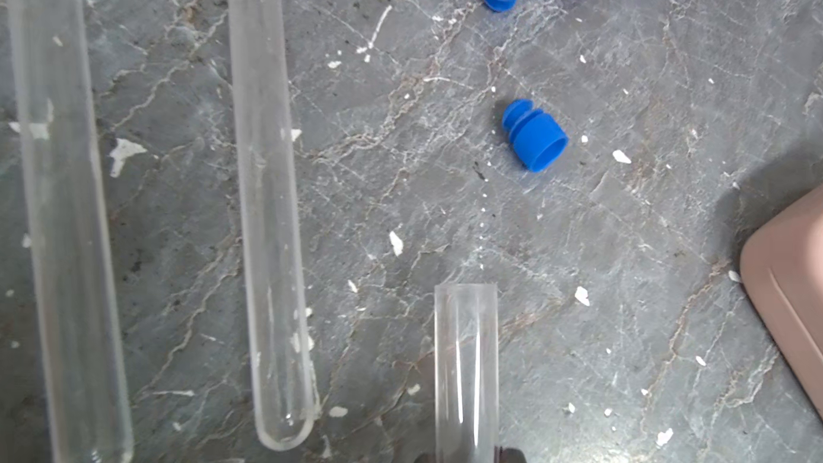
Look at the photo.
the blue stopper at (539, 140) overall length	0.022 m
the blue stopper at (539, 140)_width	0.014 m
distance from camera to the blue stopper at (539, 140)	0.125 m
